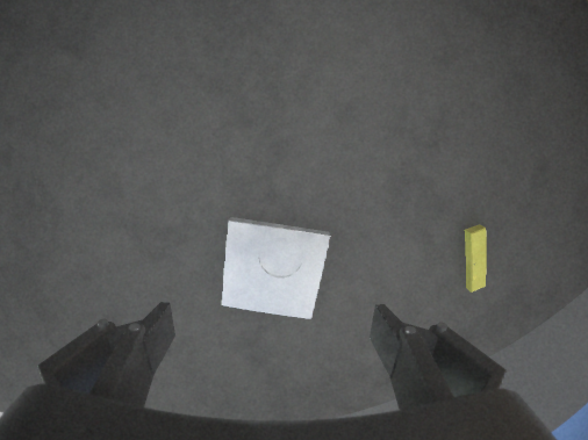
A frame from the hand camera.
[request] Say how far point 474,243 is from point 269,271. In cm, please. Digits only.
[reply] 15.4
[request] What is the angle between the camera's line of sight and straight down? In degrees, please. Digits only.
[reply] 15
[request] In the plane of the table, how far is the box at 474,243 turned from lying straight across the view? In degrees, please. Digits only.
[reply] 74
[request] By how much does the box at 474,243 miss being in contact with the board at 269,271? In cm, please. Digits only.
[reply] 10.7
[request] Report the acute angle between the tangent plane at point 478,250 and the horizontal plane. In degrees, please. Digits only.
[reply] 2
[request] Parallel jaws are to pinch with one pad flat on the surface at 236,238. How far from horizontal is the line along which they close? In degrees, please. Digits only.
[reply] 90
